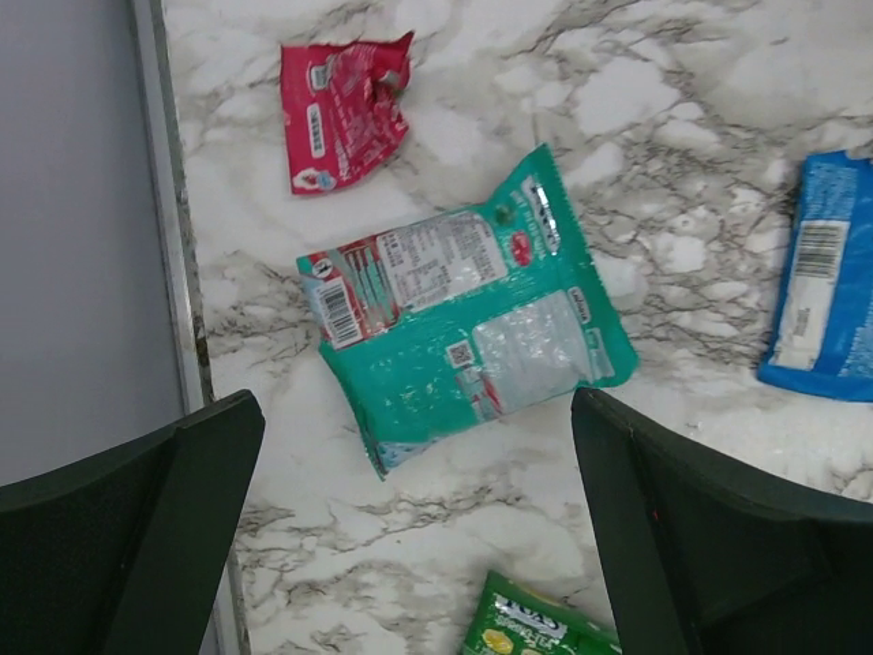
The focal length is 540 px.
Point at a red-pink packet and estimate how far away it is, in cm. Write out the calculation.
Position in the image: (341, 108)
Endpoints: (344, 45), (359, 180)
Apparent span = sqrt((359 - 344)^2 + (180 - 45)^2) = 136 px
Actual span: about 7.1 cm
Distance from the camera = focal length * actual span / apparent span = 540 * 7.1 / 136 = 28.2 cm
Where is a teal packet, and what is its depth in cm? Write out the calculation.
Position in the image: (464, 321)
Endpoints: (331, 368), (590, 259)
Apparent span = sqrt((590 - 331)^2 + (368 - 259)^2) = 281 px
Actual span: about 15.0 cm
Distance from the camera = focal length * actual span / apparent span = 540 * 15.0 / 281 = 28.8 cm
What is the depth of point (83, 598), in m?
0.075
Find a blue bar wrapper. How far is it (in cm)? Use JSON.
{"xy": [825, 295], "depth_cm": 28.8}
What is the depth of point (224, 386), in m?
0.329
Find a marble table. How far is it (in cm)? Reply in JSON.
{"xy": [655, 82], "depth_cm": 30.4}
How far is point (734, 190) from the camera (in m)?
0.304
